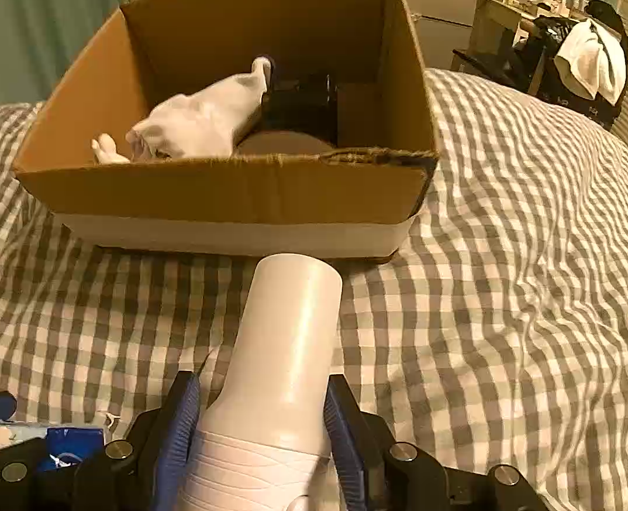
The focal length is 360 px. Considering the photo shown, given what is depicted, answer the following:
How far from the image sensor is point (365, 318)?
0.657 feet

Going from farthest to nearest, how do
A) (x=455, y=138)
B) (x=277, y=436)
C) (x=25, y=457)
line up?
(x=455, y=138), (x=277, y=436), (x=25, y=457)

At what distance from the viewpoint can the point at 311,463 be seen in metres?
0.09

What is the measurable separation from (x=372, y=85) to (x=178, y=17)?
0.18 metres

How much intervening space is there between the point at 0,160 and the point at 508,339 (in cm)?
47.2

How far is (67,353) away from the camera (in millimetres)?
185

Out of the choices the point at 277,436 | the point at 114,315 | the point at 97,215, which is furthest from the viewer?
the point at 114,315

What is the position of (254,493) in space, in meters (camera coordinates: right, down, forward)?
(-0.013, 0.061, 0.077)

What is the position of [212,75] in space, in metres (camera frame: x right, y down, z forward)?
(-0.088, -0.169, 0.296)

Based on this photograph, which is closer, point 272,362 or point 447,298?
point 272,362

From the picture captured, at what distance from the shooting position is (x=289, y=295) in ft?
0.38

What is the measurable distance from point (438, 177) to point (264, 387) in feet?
0.75

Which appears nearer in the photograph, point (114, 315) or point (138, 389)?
point (138, 389)

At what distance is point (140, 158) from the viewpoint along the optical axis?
212 millimetres

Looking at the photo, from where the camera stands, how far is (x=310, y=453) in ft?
0.28

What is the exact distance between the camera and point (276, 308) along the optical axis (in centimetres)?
11.2

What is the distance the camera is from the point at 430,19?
1423mm

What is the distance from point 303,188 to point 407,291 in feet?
0.32

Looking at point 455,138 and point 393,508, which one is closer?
point 393,508

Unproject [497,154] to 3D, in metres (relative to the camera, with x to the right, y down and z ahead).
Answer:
(0.166, -0.092, 0.285)

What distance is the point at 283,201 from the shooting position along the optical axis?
0.16 m

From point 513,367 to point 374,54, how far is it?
0.26 m

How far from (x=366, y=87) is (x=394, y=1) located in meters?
0.10
